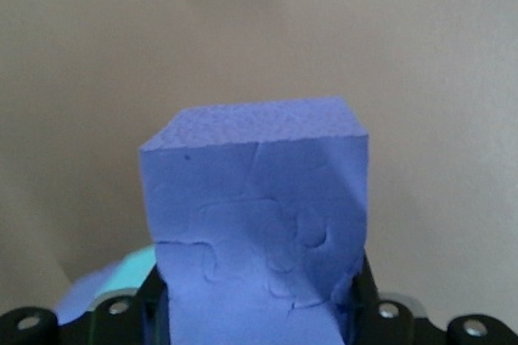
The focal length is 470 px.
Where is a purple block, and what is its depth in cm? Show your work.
Pixel: (255, 187)
Opposite edges: (154, 239), (366, 221)
Span in the image = sqrt((366 - 154)**2 + (239 - 221)**2) = 213 px
Actual span ~ 5.6 cm
Distance = focal length * actual span / span in the image = 470 * 5.6 / 213 = 12.4 cm
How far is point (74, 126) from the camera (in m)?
0.420
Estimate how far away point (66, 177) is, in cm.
44.2
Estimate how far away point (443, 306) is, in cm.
41.5
